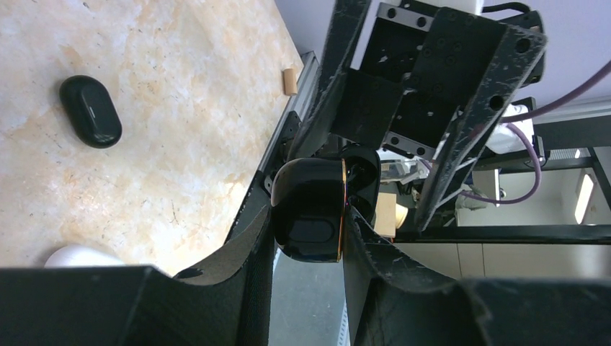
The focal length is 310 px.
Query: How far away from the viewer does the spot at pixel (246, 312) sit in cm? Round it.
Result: 7 centimeters
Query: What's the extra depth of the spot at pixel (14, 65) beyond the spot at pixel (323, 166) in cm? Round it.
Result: 12 centimeters
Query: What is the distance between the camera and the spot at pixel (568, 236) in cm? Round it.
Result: 362 centimeters
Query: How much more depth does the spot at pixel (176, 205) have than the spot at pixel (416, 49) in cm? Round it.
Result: 17 centimeters
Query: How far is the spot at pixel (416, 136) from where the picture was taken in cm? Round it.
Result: 23 centimeters
